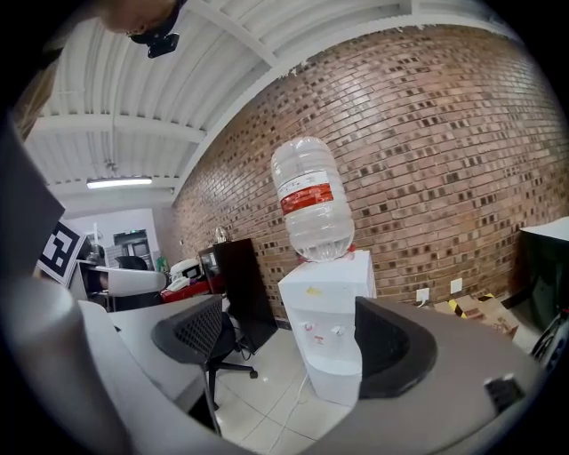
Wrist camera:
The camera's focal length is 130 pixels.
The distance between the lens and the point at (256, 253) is 52 in.
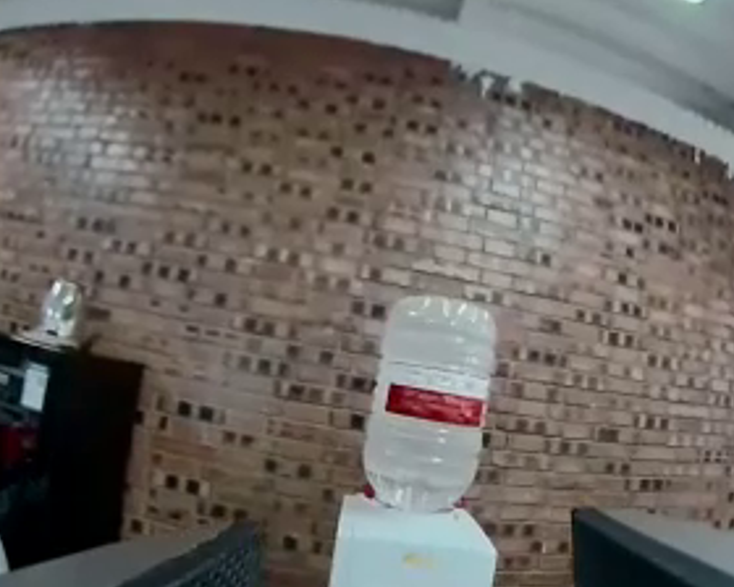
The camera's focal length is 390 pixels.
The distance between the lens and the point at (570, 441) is 48 in.
